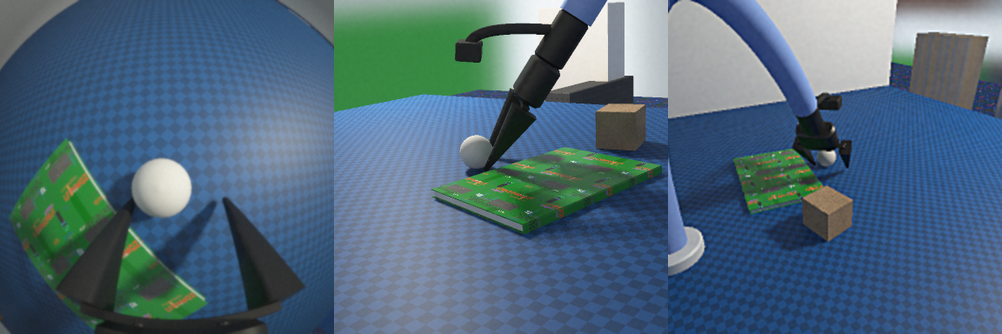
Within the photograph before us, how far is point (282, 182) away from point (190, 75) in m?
0.164

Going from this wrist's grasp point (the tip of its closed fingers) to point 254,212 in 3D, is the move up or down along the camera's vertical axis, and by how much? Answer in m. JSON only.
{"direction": "down", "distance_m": 0.018}

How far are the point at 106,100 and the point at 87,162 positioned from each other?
0.240ft

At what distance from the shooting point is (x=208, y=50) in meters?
0.167

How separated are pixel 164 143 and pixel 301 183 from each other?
0.171m

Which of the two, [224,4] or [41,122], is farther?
[224,4]

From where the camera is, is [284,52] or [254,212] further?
[284,52]

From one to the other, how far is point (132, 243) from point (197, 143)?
113 millimetres

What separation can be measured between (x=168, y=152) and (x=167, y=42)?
0.164 meters

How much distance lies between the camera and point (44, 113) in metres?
0.162

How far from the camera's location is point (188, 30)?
0.174 m

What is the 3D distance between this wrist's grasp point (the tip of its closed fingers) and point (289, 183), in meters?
0.130

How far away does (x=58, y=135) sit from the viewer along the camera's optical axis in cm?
15.6

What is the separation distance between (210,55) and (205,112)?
0.095 m

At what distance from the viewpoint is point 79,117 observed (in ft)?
0.516

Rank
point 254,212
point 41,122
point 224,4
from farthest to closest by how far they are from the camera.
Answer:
point 224,4 > point 41,122 > point 254,212

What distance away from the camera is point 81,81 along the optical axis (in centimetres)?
16.5

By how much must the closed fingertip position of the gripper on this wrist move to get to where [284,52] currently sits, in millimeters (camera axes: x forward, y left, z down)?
(33, -198, -242)

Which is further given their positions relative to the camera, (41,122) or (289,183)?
(41,122)

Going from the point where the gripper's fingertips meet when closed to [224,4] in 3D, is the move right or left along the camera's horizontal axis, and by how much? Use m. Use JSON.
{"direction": "right", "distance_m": 0.105}

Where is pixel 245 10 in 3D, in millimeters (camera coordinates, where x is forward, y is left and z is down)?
(190, -163, -357)

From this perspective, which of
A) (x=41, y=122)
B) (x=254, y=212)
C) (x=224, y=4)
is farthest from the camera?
(x=224, y=4)

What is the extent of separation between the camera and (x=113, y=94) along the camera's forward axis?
16.0cm

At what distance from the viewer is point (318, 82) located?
160 mm

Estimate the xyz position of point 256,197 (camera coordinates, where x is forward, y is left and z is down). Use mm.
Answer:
(139, -91, 32)

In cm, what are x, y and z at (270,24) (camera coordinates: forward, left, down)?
(18.4, -21.7, -32.0)

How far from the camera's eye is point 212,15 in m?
0.183
